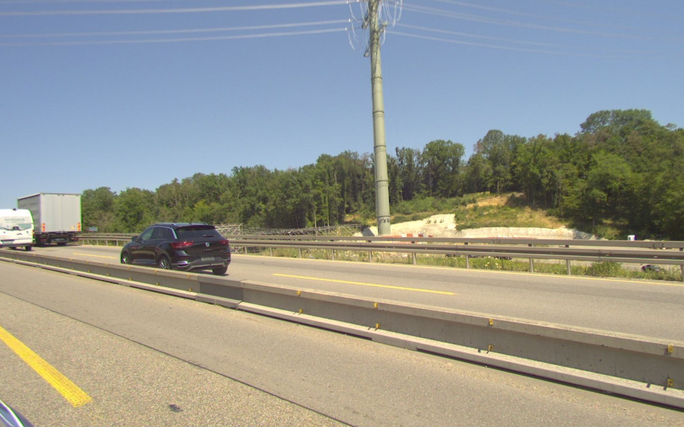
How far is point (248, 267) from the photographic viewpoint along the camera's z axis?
11.2 meters

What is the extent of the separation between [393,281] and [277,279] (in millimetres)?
3018

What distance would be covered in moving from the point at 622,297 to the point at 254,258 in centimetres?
821

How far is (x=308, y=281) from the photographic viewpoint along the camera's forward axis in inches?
427

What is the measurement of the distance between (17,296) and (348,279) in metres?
7.49

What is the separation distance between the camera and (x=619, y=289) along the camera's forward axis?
8.28 meters

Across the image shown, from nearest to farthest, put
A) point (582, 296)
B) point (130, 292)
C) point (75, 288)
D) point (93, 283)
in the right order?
point (582, 296) < point (130, 292) < point (75, 288) < point (93, 283)

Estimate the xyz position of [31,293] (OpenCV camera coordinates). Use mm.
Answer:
(-7100, 1795, 10099)

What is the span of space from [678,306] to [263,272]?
1011cm

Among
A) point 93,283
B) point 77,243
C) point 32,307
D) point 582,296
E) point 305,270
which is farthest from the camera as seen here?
point 77,243

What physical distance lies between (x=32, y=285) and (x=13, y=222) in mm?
17960

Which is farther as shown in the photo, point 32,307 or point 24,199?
point 24,199

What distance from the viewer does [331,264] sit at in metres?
15.0

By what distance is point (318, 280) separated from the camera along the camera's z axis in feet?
35.6

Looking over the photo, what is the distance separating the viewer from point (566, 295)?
7.90m

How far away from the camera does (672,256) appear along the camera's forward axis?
30.7 ft

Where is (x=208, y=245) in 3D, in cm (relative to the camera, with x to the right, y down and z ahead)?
(-319, 74, 1041)

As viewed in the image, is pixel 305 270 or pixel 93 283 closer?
pixel 93 283

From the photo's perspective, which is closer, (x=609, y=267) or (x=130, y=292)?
(x=130, y=292)

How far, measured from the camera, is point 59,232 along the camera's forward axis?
3123cm

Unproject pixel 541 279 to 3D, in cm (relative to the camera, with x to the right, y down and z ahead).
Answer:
(473, 152, 983)

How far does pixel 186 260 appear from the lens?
10802 mm

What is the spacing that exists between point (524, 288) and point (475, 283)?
1.18 meters
